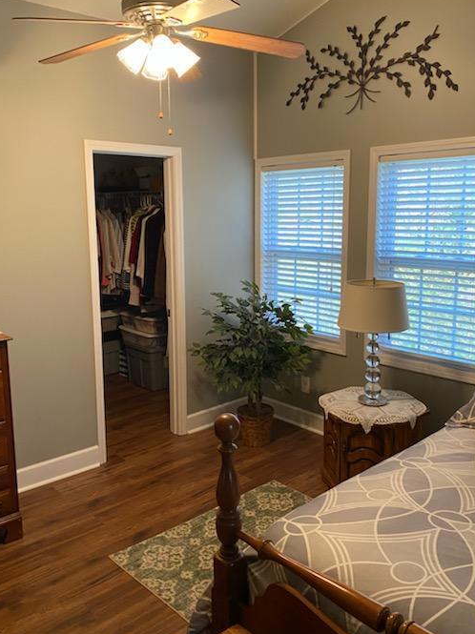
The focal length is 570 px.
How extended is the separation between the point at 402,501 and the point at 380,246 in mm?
2075

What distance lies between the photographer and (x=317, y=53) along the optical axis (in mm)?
3909

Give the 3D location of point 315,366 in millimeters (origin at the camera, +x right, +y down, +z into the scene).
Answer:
(583, 371, 4309)

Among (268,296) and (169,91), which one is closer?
(169,91)

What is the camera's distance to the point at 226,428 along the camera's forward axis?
1.81m

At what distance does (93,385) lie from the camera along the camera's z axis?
3.77m

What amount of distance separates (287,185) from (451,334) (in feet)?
5.48

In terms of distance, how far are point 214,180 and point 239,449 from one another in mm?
1973

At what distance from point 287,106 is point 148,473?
277cm

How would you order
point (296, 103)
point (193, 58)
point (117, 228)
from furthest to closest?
1. point (117, 228)
2. point (296, 103)
3. point (193, 58)

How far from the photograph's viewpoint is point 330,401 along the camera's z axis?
340 cm

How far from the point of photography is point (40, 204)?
336 centimetres

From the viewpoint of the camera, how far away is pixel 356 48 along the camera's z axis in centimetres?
367

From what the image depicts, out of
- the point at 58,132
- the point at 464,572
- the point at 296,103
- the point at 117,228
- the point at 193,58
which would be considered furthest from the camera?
the point at 117,228

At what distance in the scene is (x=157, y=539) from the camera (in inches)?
118

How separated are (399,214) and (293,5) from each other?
1572mm

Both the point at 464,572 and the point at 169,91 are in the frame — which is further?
the point at 169,91

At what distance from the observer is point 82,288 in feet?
11.9

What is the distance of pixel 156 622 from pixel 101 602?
0.29 metres

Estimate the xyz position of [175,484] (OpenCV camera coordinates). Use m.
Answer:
(-0.39, 1.05, 3.59)

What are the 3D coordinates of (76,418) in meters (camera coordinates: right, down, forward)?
(-1.04, 0.65, 3.71)

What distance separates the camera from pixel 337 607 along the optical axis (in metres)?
1.62
